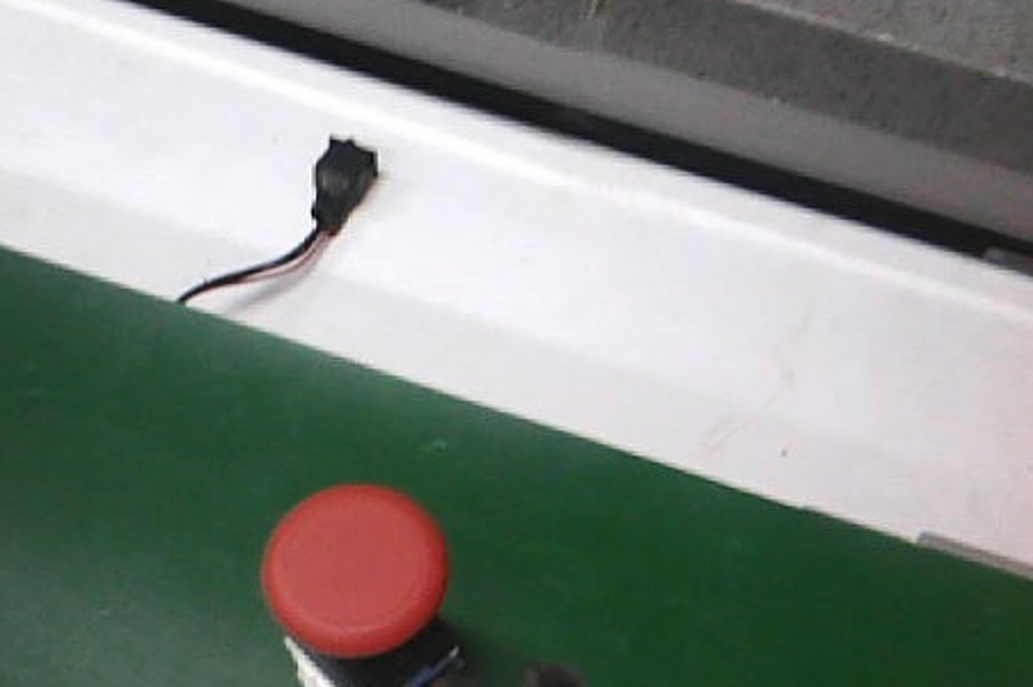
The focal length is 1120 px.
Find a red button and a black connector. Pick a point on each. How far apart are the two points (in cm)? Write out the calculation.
Red button: at (353, 575), depth ≈ 21.9 cm
Black connector: at (349, 168), depth ≈ 44.2 cm
Gap across the image ≈ 14.1 cm
Depth gap = 44.2 - 21.9 = 22.3 cm
Total distance = √(gap across the image² + depth gap²) = √(14.1² + 22.3²) = 26.4 cm
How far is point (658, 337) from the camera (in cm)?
42.2
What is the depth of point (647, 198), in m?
0.45
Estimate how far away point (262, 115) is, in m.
0.47
